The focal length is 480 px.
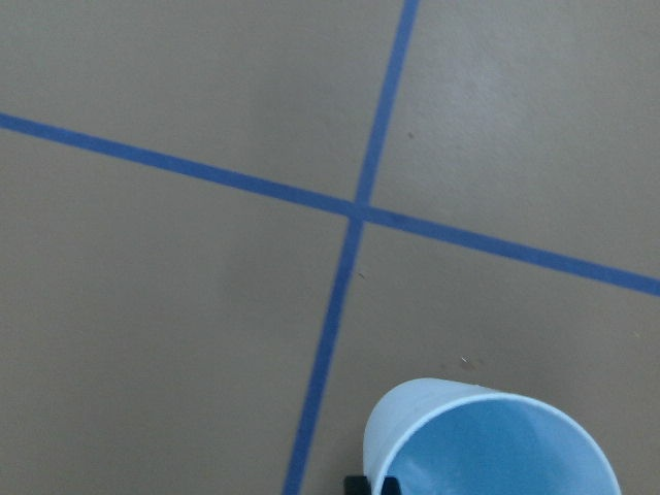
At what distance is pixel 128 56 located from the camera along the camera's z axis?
33.8cm

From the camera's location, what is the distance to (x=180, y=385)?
0.302 meters

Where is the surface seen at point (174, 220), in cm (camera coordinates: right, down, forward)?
(-10.5, -1.7, 32.1)

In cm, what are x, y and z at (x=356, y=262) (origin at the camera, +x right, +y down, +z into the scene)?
(1.7, 1.1, 31.1)

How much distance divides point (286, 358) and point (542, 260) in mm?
176

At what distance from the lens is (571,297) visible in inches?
11.89

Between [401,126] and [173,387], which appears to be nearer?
[173,387]

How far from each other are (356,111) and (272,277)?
12.8 centimetres

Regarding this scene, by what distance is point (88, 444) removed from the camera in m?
0.297

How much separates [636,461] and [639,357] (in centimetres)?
6.2

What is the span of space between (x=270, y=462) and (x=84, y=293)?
163 mm

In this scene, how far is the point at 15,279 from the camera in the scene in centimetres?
31.8

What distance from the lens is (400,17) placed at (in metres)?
0.342

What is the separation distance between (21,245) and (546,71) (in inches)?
14.88

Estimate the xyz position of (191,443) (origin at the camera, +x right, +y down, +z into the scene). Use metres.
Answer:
(-0.086, 0.123, 0.295)

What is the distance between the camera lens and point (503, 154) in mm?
320

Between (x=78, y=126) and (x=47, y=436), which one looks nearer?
(x=47, y=436)

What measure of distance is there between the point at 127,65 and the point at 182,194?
103mm

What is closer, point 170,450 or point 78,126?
point 170,450

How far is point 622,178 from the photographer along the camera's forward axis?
314 mm

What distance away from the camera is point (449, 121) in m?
0.326
